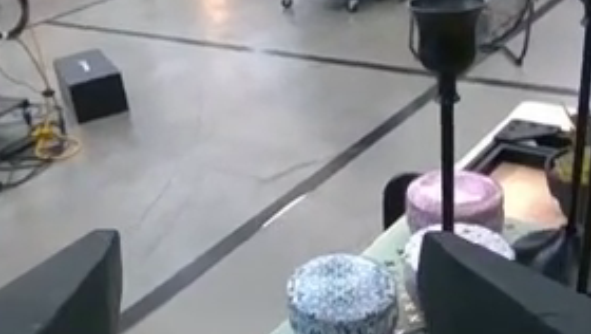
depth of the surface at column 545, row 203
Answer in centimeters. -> The depth is 72.2cm.
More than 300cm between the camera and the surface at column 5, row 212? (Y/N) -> N.
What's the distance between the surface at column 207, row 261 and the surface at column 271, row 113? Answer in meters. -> They're about 0.926m apart.
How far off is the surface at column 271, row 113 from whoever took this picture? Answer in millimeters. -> 2789mm or so.
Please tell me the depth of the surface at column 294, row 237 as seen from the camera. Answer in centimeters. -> Close to 204.7cm.
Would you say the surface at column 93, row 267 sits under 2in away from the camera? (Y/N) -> N.
